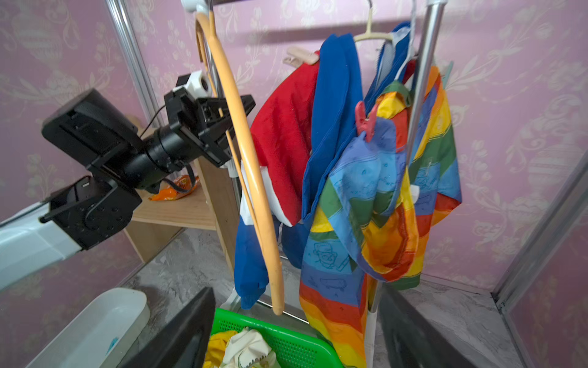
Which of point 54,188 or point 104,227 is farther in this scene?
point 54,188

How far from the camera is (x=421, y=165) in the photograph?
440 millimetres

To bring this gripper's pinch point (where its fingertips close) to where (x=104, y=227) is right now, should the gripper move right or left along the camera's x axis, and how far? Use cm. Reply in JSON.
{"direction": "left", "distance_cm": 24.2}

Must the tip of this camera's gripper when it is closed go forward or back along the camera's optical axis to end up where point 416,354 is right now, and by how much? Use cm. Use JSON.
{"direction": "back", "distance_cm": 2.6}

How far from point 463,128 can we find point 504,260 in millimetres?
396

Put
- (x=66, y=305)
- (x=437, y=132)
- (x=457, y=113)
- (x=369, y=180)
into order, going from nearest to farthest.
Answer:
(x=369, y=180) → (x=437, y=132) → (x=457, y=113) → (x=66, y=305)

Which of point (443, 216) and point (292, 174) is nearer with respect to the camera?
point (292, 174)

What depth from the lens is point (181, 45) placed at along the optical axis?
63.3 centimetres

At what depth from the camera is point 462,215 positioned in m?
0.563

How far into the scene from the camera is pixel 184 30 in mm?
608

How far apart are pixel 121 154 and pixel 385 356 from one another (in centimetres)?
65.8

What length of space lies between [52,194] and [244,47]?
502mm

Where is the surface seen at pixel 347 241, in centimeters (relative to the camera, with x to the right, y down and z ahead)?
(6.1, 6.4, 23.4)

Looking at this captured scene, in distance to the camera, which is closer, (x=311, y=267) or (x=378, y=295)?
(x=311, y=267)

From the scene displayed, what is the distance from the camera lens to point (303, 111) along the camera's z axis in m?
0.269

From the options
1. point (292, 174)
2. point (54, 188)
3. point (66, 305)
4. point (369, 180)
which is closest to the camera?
point (369, 180)

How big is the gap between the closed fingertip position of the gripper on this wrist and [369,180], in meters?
0.193

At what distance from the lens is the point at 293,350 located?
18.15 inches

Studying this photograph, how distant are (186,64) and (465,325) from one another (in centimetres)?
107.1

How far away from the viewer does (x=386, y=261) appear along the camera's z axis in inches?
12.00

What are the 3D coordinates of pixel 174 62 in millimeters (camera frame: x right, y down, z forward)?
(-390, -357, 669)

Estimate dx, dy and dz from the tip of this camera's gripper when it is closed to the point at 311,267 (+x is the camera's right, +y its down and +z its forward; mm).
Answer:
(24, 69, 209)

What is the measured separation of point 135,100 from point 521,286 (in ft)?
4.287

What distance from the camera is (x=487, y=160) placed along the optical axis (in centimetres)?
48.5

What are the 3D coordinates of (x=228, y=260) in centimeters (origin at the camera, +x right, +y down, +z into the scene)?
(-20.7, 23.4, 64.6)

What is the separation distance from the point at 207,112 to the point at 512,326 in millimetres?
876

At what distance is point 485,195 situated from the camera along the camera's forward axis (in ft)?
1.706
